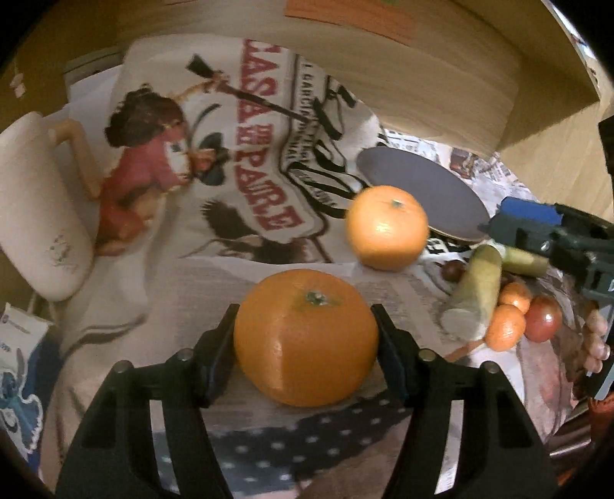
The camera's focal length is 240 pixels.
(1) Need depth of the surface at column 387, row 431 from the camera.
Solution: 8.8 cm
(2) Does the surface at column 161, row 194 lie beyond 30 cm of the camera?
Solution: no
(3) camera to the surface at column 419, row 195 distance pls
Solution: 26.5 cm
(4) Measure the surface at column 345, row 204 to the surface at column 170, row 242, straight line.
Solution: 16.3 cm
